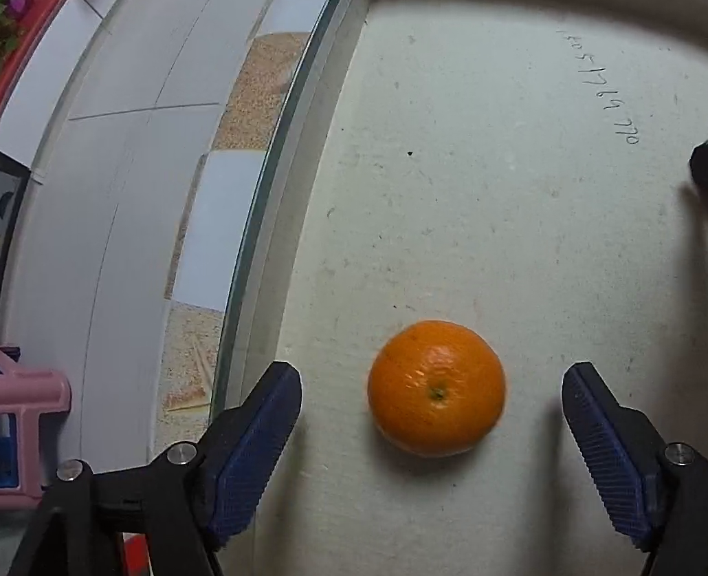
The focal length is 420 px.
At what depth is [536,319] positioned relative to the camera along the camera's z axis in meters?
0.131

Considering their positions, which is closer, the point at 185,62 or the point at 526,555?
the point at 526,555

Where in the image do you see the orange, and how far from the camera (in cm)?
[438, 387], 10.4 cm

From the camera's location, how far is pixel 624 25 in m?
0.139

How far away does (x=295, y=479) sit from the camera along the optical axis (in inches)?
5.61

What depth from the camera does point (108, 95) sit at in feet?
3.403

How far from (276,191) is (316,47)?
5.7 centimetres

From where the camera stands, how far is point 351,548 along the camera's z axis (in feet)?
0.437

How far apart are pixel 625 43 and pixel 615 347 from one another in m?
0.137

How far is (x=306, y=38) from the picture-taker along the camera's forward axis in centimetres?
17.5

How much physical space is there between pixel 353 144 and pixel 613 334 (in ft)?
0.392

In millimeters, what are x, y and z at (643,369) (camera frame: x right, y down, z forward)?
(97, 30, 118)

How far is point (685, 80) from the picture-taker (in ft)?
0.421

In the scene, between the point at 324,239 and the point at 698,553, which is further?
the point at 324,239

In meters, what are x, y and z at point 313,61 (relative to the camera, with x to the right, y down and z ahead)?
(-0.017, -0.080, 0.137)

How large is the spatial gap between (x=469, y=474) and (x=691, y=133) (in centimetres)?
16.1

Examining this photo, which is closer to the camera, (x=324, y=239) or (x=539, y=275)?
(x=539, y=275)

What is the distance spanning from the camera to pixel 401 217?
149 mm
